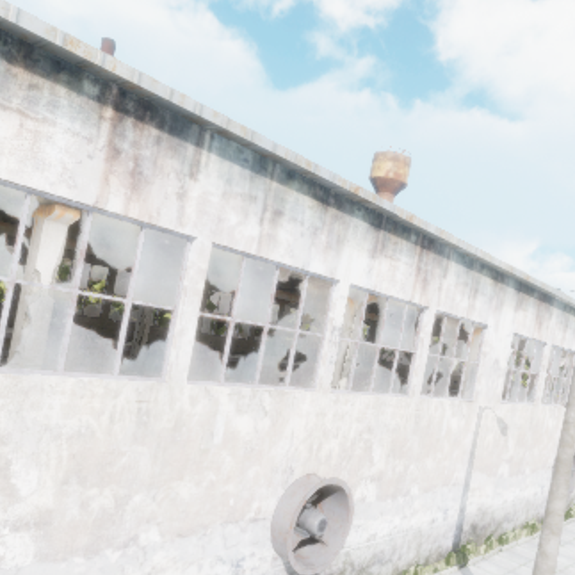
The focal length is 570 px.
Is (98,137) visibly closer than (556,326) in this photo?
Yes

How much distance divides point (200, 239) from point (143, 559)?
5808 mm

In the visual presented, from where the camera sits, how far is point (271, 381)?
109 ft

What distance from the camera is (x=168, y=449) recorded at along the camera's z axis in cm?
1025

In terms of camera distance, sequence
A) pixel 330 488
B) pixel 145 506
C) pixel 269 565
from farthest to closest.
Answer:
pixel 330 488
pixel 269 565
pixel 145 506

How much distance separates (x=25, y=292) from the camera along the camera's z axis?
1148 cm

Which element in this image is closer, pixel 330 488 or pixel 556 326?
pixel 330 488

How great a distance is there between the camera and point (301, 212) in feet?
39.8

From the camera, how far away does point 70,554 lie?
912 centimetres

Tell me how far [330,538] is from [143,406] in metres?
6.31

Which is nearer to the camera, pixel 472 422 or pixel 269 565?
pixel 269 565

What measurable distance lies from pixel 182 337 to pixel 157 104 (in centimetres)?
390

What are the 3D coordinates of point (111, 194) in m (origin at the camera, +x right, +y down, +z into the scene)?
(-2.69, -1.39, 9.20)

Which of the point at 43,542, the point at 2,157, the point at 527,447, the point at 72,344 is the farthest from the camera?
the point at 72,344

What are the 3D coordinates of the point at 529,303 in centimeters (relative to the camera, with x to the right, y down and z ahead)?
(926, 66, 2105)

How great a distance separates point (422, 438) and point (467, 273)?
5.27 metres

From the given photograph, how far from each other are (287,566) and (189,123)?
9.74 meters

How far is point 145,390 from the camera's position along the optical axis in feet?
32.3

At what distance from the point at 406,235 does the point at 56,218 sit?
834cm

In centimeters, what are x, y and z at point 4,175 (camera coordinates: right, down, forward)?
(-378, -147, 813)

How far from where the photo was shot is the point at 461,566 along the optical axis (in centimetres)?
1754

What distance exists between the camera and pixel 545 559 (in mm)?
12385

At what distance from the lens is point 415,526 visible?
54.6 ft
